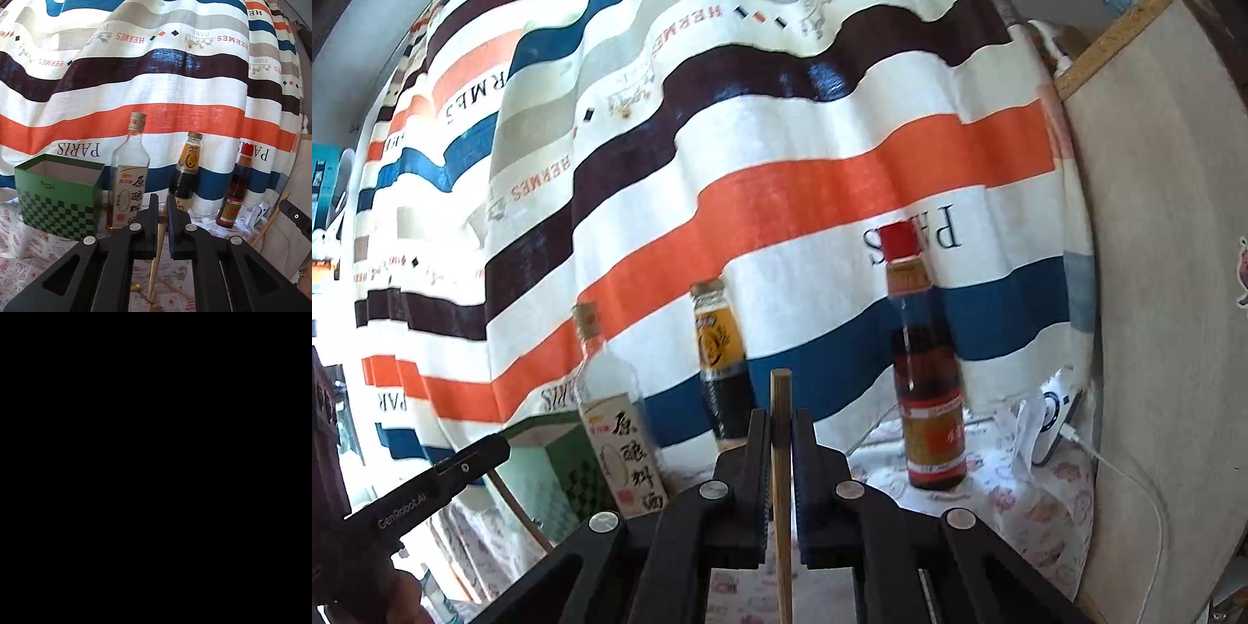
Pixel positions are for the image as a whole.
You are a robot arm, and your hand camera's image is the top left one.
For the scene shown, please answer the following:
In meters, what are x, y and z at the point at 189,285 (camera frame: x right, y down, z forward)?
(0.080, 0.320, 0.252)

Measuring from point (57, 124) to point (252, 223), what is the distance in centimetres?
60.7

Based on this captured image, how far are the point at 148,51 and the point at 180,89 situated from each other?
0.391 feet

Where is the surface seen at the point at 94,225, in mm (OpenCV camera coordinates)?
(-116, 129, 238)

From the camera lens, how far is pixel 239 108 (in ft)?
0.869

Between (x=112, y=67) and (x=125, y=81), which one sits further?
(x=125, y=81)

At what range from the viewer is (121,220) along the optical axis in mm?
276

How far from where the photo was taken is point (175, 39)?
0.837ft

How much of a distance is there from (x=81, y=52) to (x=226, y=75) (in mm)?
298

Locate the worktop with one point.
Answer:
(17, 276)

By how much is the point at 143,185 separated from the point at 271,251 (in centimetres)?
49.1

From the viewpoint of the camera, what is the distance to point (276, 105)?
0.964 ft

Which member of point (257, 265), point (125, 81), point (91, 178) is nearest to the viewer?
point (257, 265)

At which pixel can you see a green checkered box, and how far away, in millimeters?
(59, 194), 204 millimeters

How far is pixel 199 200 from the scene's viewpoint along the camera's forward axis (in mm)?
315

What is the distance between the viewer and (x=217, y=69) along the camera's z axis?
10.48 inches

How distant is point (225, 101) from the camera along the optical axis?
268 mm

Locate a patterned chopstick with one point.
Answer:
(160, 243)

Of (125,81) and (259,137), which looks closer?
(125,81)

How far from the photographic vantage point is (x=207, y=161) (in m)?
0.308
